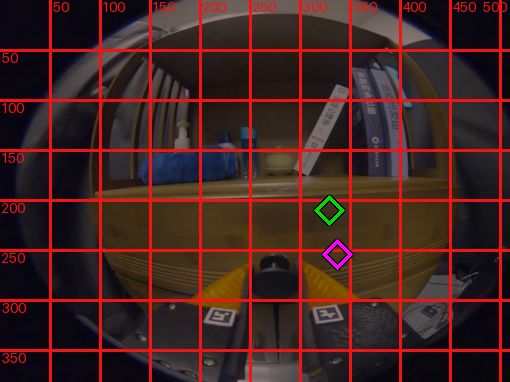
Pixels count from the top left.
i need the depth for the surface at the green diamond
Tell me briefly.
It's 13.1 cm away.
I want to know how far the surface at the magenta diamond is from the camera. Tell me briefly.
It's 13.4 cm away.
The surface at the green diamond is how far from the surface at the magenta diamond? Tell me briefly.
I'd say 4.9 cm.
